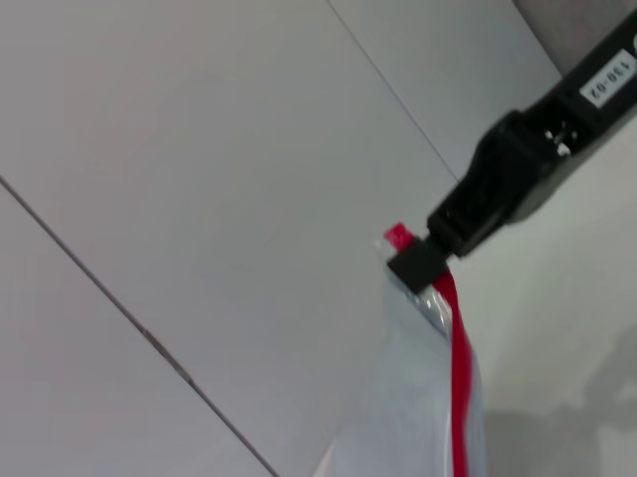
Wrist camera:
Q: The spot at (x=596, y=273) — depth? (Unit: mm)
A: 608 millimetres.
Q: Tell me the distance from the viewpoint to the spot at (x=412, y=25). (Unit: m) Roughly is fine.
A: 0.85 metres.
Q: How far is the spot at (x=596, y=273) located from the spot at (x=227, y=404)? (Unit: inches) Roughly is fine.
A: 15 inches.
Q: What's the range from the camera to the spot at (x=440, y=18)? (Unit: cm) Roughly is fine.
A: 90 centimetres.
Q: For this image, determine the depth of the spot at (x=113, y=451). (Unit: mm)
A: 434 millimetres.
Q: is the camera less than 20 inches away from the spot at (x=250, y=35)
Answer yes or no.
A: No.
